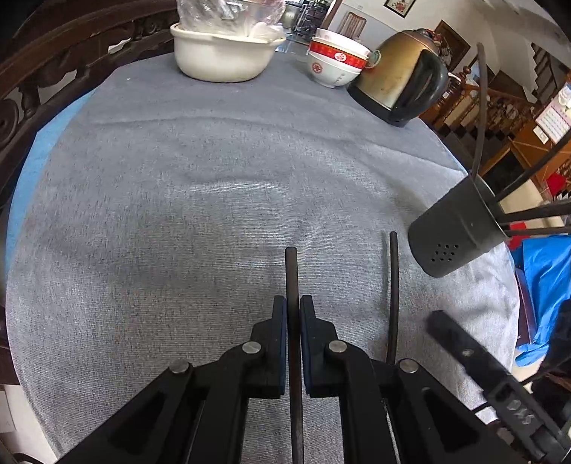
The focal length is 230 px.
If you measured straight from the spot at pixel (358, 366) to the dark perforated holder at (455, 233) with a ruler, what would you get? -> 18.9 cm.
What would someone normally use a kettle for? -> Boiling water
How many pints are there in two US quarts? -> Four pints
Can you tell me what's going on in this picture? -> A dark gripper reaches over a table with a grey cover, where two thin dark sticks lie near a dark cup-shaped holder, with bowls and a kettle-like jug at the back.
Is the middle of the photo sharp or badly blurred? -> Fairly sharp
